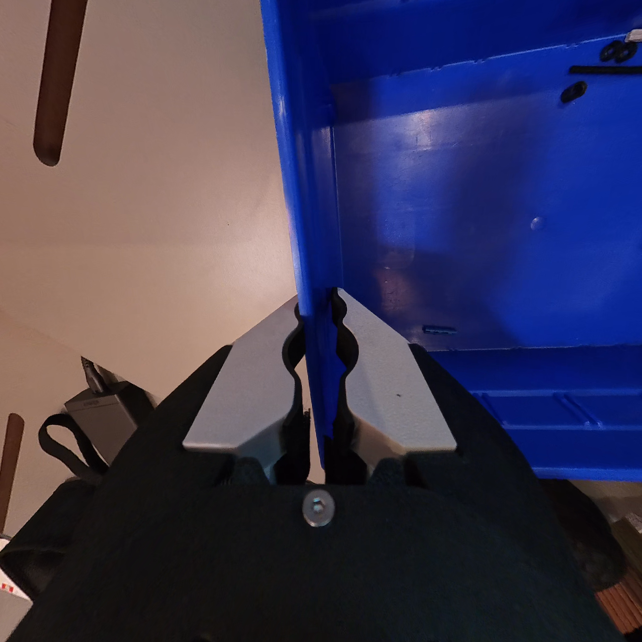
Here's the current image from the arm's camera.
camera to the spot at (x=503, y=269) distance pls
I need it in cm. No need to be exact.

19 centimeters.

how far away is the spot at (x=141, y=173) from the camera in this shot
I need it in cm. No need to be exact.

Somewhere near 19 centimeters.

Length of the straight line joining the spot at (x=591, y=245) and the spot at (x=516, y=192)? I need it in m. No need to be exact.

Somewhere around 0.06 meters.

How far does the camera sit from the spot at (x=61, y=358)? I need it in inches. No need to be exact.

Roughly 11 inches.

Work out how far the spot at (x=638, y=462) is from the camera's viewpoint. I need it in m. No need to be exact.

Somewhere near 0.12 meters.

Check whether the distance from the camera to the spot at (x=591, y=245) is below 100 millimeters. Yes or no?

No.

